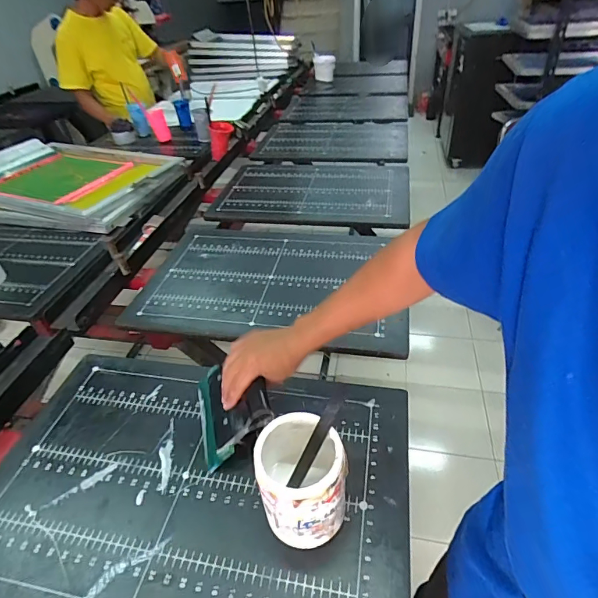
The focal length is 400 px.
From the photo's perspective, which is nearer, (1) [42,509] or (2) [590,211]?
(2) [590,211]

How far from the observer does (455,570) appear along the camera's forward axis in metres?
0.482

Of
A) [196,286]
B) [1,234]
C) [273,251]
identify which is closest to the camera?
[196,286]

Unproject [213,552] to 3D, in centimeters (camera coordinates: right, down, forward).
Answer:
(-10.6, 31.3, 49.7)

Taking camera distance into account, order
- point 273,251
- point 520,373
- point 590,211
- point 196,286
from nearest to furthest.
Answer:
point 590,211
point 520,373
point 196,286
point 273,251

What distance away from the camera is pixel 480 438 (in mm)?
1598

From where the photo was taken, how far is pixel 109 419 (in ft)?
2.151

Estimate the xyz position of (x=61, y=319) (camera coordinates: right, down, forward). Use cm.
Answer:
(-52.4, 4.6, 88.9)

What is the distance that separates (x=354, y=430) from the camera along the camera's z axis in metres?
0.614

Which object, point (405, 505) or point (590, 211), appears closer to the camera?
point (590, 211)

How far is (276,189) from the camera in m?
1.362

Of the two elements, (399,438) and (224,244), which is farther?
(224,244)

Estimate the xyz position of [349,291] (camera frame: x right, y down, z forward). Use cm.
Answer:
(6.8, -1.1, 53.8)

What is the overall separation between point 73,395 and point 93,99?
7.399ft

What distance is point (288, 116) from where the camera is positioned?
2.205m

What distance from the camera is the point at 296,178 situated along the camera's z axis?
56.56 inches

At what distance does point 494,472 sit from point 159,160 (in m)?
1.724

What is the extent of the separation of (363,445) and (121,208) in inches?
43.75

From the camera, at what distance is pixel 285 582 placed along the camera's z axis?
467mm

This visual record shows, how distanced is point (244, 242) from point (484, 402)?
1287mm

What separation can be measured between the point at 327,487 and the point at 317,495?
13 mm

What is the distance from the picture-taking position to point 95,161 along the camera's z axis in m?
1.631

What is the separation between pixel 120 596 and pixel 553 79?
103.24 inches
